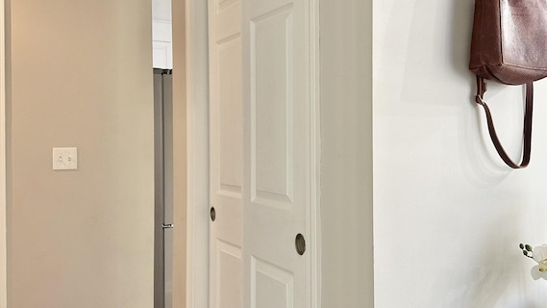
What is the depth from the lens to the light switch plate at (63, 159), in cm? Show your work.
Edges: (51, 159), (77, 159)
Real size across the line of sight ≈ 14.7 cm
Size in the image = 77 - 51 = 26 px
Focal length ≈ 610 px
Distance from the camera = focal length * real size / size in the image = 610 * 14.7 / 26 = 344.9 cm
